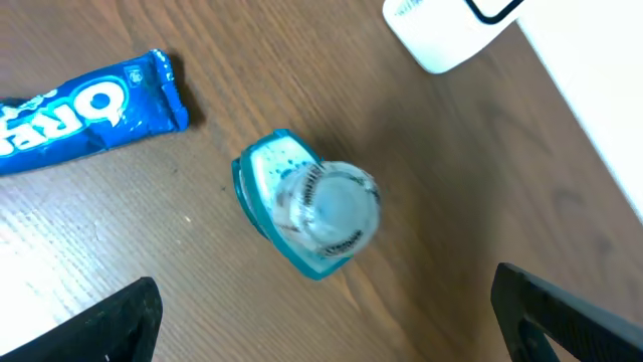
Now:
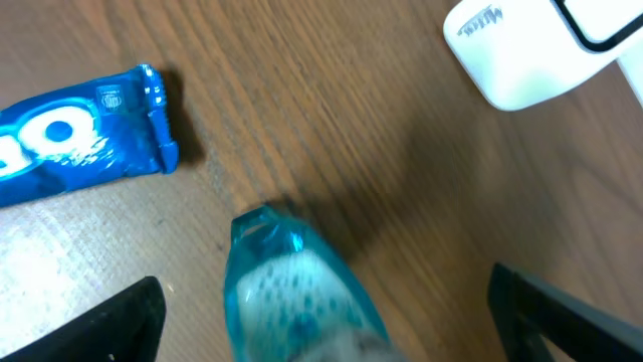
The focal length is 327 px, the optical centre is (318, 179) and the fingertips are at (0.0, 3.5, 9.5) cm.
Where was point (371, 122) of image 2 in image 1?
[331, 87]
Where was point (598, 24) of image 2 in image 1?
[489, 3]
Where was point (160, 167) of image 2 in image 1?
[174, 126]
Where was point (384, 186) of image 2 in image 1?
[345, 135]
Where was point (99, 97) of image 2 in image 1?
[127, 74]
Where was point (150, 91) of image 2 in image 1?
[161, 69]
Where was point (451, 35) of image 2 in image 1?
[389, 16]
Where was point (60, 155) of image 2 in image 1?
[103, 118]
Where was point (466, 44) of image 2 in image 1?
[401, 23]
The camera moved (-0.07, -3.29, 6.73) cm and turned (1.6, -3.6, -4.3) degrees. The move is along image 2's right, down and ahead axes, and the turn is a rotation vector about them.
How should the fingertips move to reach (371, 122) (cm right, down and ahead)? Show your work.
Match in image 1: (331, 87)
Lens distortion: small
With the camera's turn undone = (331, 87) rotated by (-1.6, 3.6, 4.3) degrees = (358, 98)
Shift in y = 98 - 122 = -24 px
Pixels from centre = 98 - 179 = -81 px
Depth = (focal length * move down - pixels from centre * move ahead) / shift = (327 * (-3.29) - (-81) * 6.73) / (-24) = (-1075.83 - (-545.13)) / (-24) = -530.7 / (-24) = 22.1 cm
Right of the camera = (x - centre x) * depth / focal length = (371 - 318) * 22.1 / 327 = 3.6 cm
Down from the camera = (y - centre y) * depth / focal length = (122 - 179) * 22.1 / 327 = -3.9 cm
From the fingertips = (right, down, depth) - fingertips = (3.6, -3.9, 22.1) - (0.0, 3.5, 9.5) = (3.6, -7.4, 12.6) cm
Between the fingers? no
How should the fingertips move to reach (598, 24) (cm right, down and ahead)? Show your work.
Match in image 1: (489, 3)
Lens distortion: small
With the camera's turn undone = (489, 3) rotated by (-1.6, 3.6, 4.3) degrees = (526, 23)
Shift in x = 526 - 598 = -72 px
Pixels from centre = 526 - 318 = 208 px
Depth = (focal length * move right - pixels from centre * move ahead) / shift = (327 * (-0.07) - 208 * 6.73) / (-72) = (-22.89 - 1399.84) / (-72) = -1422.73 / (-72) = 19.8 cm
Right of the camera ~ 17.2 cm
Down from the camera ~ -9.4 cm
From the fingertips = (right, down, depth) - fingertips = (17.2, -9.4, 19.8) - (0.0, 3.5, 9.5) = (17.2, -12.9, 10.3) cm
Between the fingers? no
